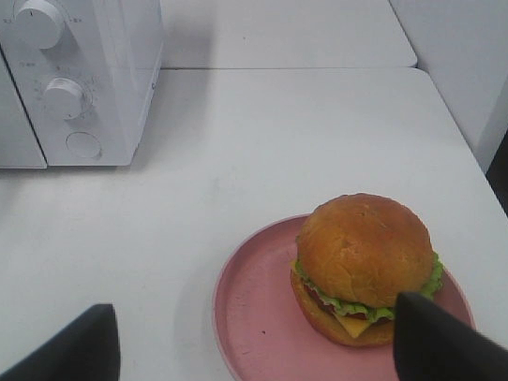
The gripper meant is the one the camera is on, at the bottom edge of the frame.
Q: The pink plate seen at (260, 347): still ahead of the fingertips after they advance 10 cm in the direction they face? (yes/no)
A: yes
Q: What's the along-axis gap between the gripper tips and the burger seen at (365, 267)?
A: To be level with the burger seen at (365, 267), the gripper must still advance 8 in.
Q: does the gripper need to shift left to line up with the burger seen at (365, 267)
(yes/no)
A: no
